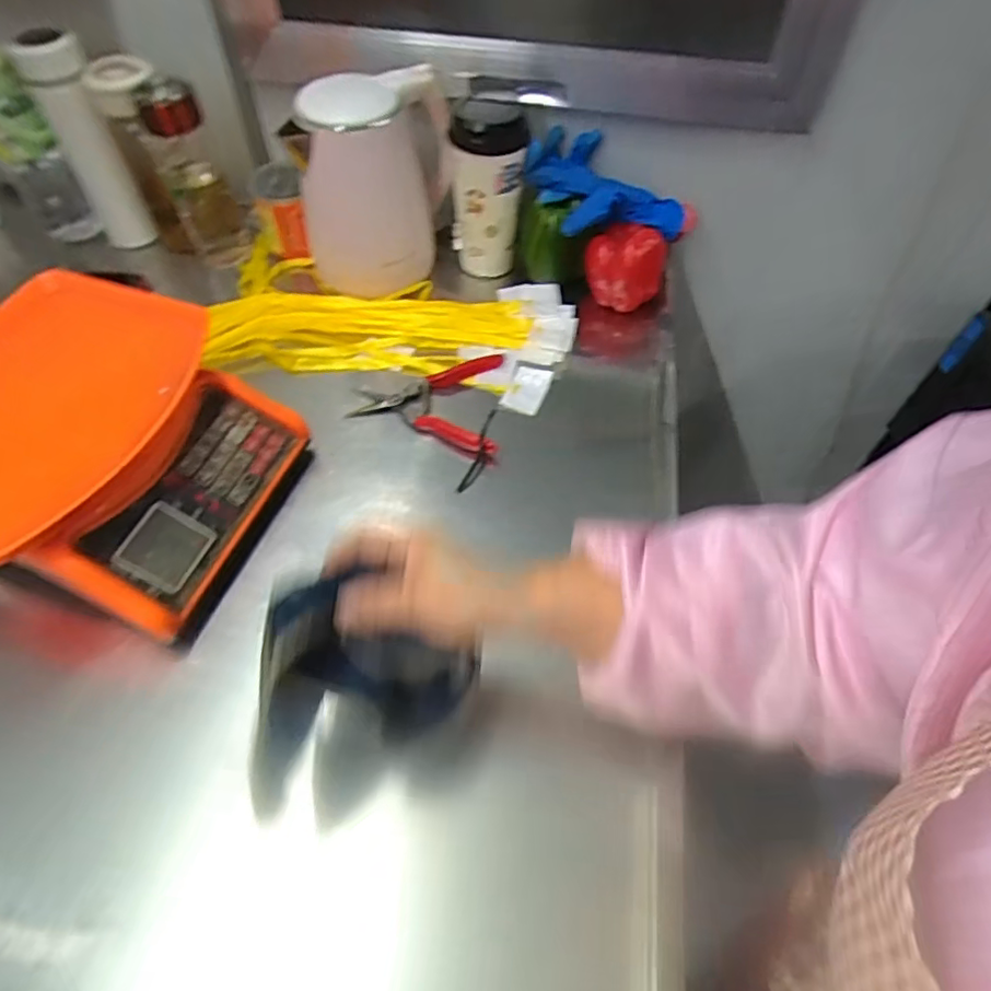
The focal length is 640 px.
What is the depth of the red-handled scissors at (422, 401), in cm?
67.1
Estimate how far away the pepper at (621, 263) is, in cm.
73.6
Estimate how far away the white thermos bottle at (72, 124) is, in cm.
72.4
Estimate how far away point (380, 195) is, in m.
0.636
